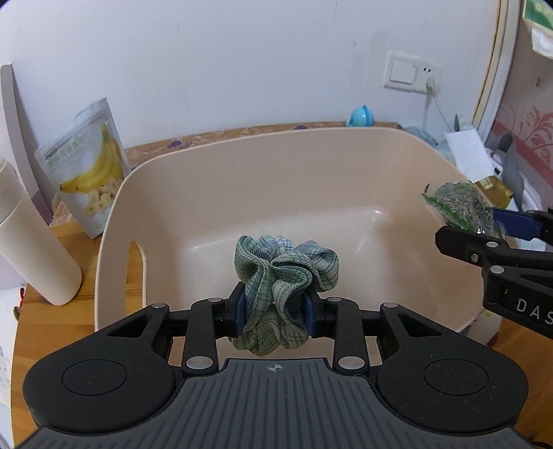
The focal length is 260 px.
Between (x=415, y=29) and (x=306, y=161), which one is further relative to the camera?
(x=415, y=29)

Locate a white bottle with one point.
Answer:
(31,235)

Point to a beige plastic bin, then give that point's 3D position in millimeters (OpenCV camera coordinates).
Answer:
(242, 166), at (-30, -55, 231)

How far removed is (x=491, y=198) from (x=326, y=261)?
29.0 centimetres

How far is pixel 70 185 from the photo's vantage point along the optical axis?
231 mm

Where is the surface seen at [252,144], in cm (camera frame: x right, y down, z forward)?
(-2.0, -7.2, 21.9)

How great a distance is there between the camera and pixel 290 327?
121 millimetres

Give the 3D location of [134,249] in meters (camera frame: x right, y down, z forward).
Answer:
(-0.167, 0.027, 0.274)

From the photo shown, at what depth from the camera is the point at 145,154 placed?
41.7 centimetres

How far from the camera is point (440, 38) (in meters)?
0.38

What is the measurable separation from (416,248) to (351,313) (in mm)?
214

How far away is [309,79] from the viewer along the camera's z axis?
43.5 centimetres

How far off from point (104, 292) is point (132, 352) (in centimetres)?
8.0

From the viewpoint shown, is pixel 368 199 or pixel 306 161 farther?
pixel 368 199

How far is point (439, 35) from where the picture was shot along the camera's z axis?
0.38 m

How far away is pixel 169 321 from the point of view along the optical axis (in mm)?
88

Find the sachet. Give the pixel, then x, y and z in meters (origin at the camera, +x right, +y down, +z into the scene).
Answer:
[460, 204], at (0.117, -0.014, 0.133)

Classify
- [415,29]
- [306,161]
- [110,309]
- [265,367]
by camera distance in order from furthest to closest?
[415,29] → [306,161] → [110,309] → [265,367]

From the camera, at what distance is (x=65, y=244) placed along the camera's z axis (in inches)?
10.78

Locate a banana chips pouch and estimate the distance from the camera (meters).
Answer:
[90,166], 0.245 meters

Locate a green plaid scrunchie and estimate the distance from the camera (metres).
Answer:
(285, 266), 0.131 metres

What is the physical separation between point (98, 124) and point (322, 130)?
266 mm
